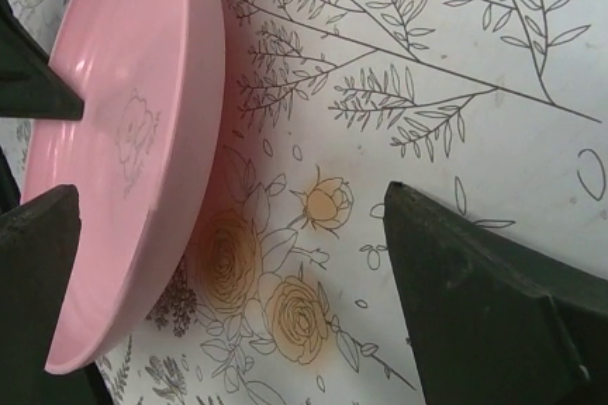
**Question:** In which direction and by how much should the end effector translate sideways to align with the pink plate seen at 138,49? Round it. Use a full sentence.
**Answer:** The lateral shift required before the jaws line up with the pink plate seen at 138,49 is 0.05 meters to the left.

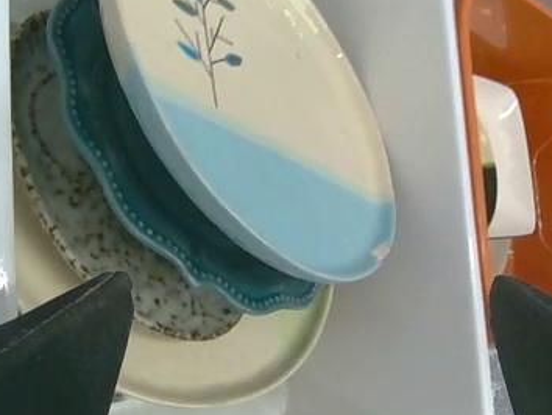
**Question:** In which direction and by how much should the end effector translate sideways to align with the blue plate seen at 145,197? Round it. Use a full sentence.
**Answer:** The lateral shift required before the jaws line up with the blue plate seen at 145,197 is 0.07 meters to the left.

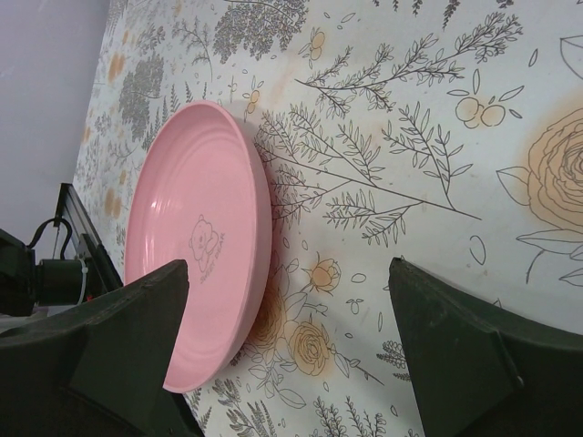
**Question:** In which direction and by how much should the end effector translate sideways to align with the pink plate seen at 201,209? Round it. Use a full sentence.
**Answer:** The lateral shift required before the jaws line up with the pink plate seen at 201,209 is 0.07 meters to the left.

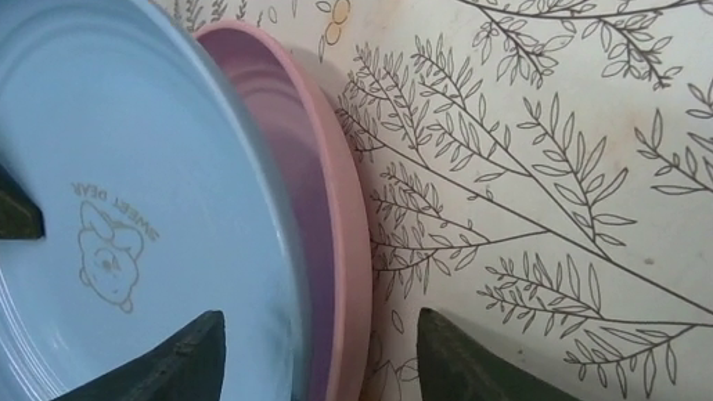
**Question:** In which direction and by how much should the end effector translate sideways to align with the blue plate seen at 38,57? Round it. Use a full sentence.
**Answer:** The lateral shift required before the jaws line up with the blue plate seen at 38,57 is 0.10 meters to the left.

